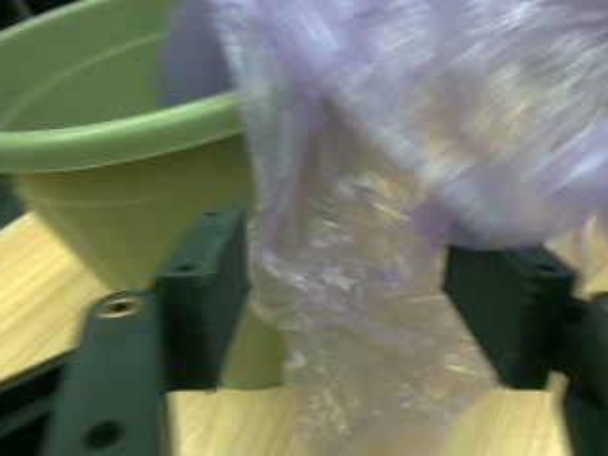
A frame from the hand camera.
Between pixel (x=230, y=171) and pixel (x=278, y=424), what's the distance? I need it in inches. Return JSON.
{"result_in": 6.7}
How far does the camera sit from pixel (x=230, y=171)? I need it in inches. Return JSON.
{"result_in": 5.5}
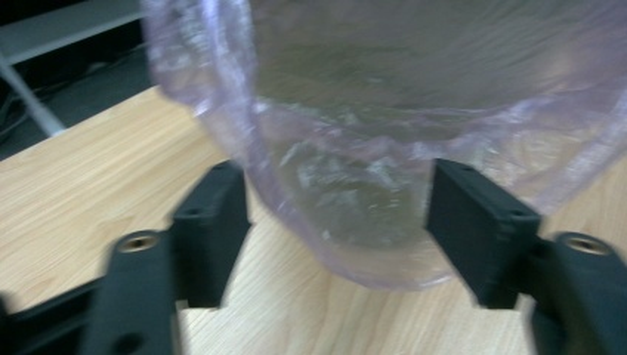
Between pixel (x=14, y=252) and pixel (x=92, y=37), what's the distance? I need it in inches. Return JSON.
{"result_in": 81.1}
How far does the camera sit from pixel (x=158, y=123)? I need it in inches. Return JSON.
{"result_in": 14.3}
